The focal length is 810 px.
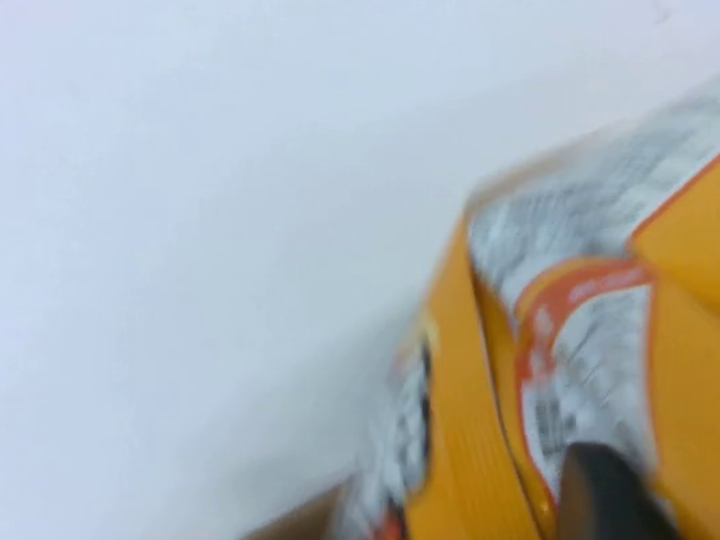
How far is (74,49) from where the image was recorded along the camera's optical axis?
276 mm

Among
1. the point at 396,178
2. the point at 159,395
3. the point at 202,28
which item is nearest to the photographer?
the point at 202,28

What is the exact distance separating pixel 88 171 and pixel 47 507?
17.3 cm

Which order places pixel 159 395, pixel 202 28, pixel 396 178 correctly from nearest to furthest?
pixel 202 28
pixel 396 178
pixel 159 395

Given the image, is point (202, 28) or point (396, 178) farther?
point (396, 178)

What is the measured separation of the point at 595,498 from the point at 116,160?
25.4 cm

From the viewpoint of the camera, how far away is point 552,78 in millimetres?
298

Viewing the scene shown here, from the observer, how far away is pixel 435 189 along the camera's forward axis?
1.041 feet

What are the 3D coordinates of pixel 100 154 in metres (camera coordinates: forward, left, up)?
(0.296, 0.094, 0.042)

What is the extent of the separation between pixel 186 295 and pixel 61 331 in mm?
55

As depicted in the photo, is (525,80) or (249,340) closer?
(525,80)

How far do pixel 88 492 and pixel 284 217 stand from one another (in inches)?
6.79

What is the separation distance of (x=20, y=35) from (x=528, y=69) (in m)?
0.17

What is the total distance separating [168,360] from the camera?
349mm

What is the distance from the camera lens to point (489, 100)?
30.0 centimetres

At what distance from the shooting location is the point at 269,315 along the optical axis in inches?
13.47

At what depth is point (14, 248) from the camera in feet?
1.03

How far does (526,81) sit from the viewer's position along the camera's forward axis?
298mm

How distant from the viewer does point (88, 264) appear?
12.58 inches

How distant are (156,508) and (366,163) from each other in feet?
0.66

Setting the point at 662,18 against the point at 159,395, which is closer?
the point at 662,18

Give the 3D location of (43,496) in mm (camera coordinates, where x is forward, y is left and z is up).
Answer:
(376, 147, -106)

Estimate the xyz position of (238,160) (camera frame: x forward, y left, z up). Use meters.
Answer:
(0.303, 0.045, 0.041)
